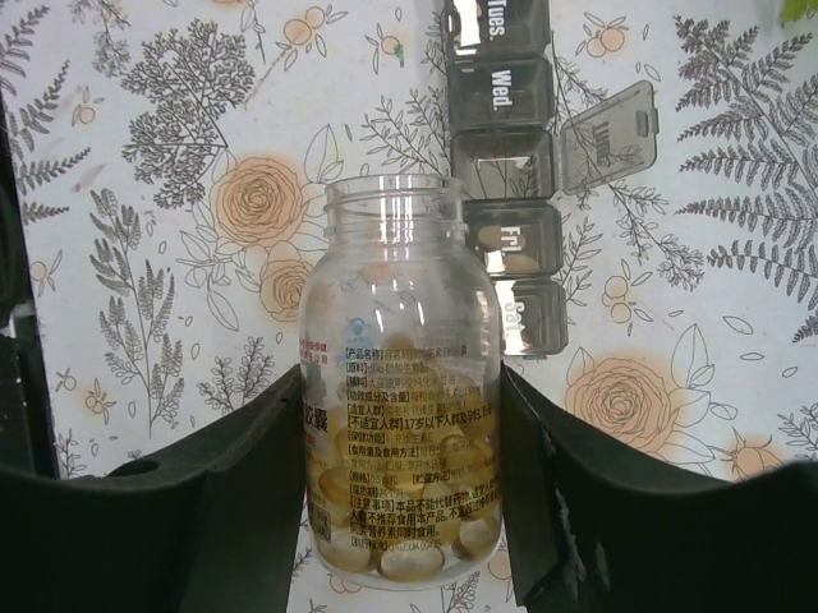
Of the pill organizer at [518, 156] and the tan pill at [413, 561], which one is farther from the camera?
=> pill organizer
Looking at this picture, how long is the tan pill at [413, 561] (meters)? Digits only.
=> 0.014
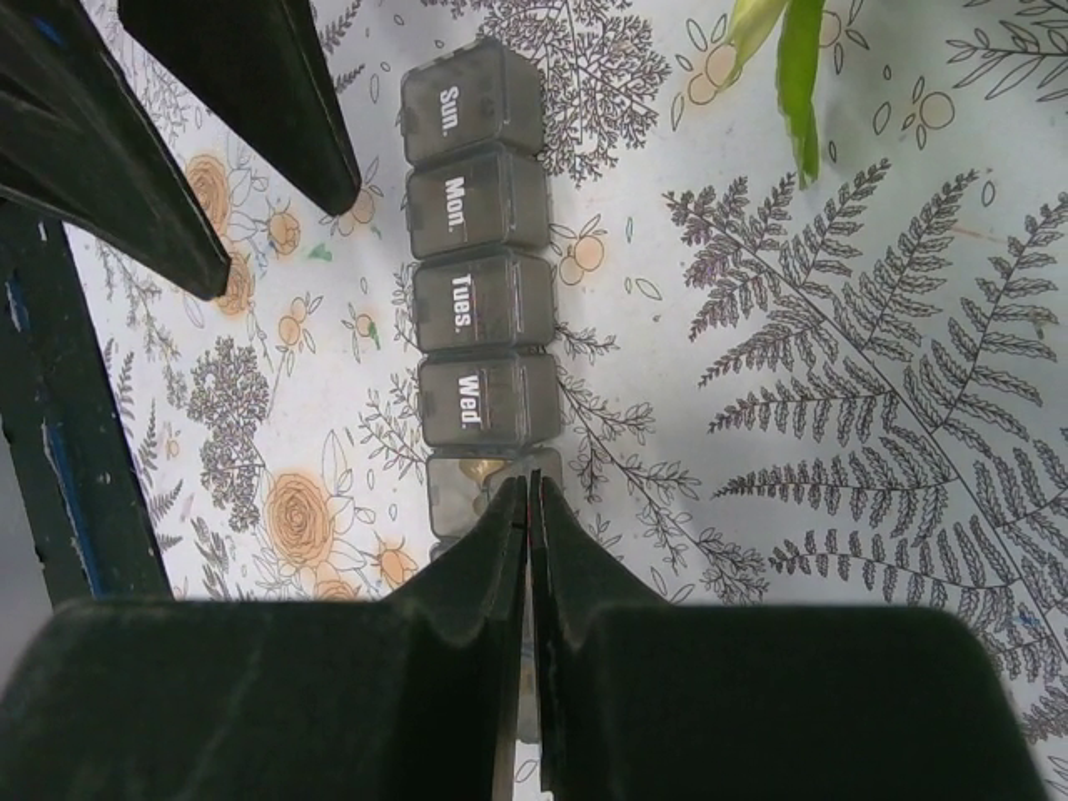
Looking at this picture, how long is the pill organizer at [473, 95] (meters)? Digits only.
=> 0.041
